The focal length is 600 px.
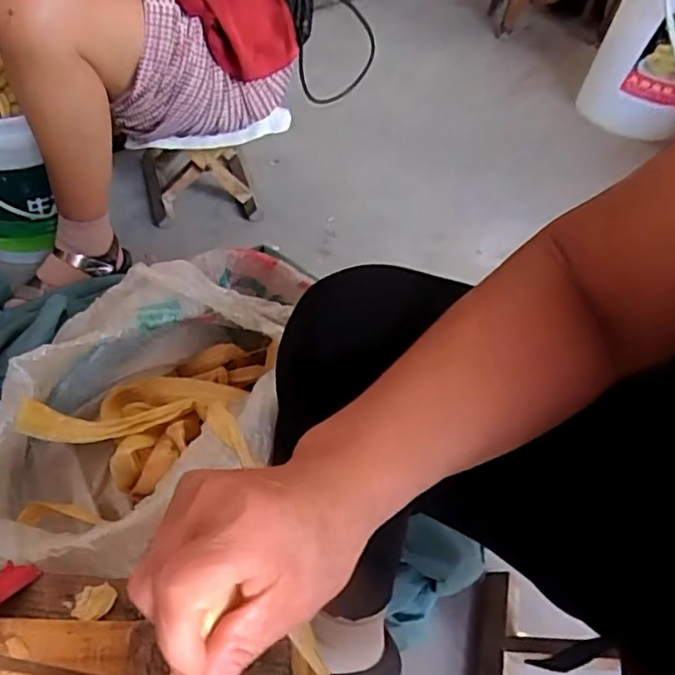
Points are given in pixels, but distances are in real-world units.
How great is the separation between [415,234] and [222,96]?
46.7cm

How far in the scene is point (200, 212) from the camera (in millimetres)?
1111

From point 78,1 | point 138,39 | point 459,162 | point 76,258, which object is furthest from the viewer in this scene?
point 459,162

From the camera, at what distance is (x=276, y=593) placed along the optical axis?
226 mm

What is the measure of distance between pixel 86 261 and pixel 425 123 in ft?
2.851

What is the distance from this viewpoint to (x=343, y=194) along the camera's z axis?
1270 millimetres

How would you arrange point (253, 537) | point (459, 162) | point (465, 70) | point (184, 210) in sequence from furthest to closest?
point (465, 70), point (459, 162), point (184, 210), point (253, 537)

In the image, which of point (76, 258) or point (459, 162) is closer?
point (76, 258)

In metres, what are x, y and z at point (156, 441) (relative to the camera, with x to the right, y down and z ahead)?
(-0.166, 0.095, 0.515)

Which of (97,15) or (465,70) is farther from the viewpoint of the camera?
(465,70)

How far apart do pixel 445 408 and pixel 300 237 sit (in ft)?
2.862

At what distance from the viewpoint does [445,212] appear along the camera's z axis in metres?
1.286

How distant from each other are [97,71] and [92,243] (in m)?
0.249

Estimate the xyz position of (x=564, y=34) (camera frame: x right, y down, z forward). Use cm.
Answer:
(56.5, -78.6, 185.7)

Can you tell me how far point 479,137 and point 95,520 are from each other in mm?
1261

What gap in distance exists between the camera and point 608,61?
1531mm

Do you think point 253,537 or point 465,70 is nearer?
point 253,537

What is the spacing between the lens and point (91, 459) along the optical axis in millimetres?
533

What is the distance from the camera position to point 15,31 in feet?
2.057

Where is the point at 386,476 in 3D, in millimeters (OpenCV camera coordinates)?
(20, 66, 283)

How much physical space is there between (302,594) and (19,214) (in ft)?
2.882

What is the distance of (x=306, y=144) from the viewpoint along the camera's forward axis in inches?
50.90

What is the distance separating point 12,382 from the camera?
1.561 feet
